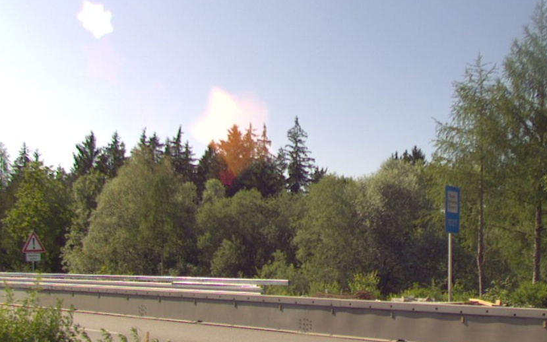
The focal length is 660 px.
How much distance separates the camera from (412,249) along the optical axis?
132 feet

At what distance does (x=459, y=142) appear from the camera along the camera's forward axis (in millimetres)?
21125

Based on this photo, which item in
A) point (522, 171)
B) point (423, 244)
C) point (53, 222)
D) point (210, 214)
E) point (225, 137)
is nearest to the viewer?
point (522, 171)

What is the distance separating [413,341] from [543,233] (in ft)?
44.8

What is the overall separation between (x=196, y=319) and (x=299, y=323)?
11.3 feet

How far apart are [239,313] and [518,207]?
11044mm

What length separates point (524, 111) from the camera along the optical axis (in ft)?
73.2

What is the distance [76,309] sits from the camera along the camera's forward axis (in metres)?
20.1

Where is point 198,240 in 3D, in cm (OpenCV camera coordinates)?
(-589, 538, 5180)

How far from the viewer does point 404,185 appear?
40.7m

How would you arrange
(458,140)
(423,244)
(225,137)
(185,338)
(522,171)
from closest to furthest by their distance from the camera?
(185,338) → (522,171) → (458,140) → (423,244) → (225,137)

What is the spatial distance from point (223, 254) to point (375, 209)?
1366cm

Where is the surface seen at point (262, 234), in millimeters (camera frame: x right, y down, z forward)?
(-901, 5078, 53482)

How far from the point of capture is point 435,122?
876 inches

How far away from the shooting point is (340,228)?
4493 cm

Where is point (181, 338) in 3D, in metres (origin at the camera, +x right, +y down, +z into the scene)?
(-1.89, 3.37, 13.47)

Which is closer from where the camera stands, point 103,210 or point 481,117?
point 481,117

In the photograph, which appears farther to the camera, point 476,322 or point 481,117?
point 481,117

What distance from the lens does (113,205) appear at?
60.6 m

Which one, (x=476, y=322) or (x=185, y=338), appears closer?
(x=476, y=322)

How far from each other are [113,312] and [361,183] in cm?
2937

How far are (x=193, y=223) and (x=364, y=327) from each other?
1767 inches

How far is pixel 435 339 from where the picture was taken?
11735mm
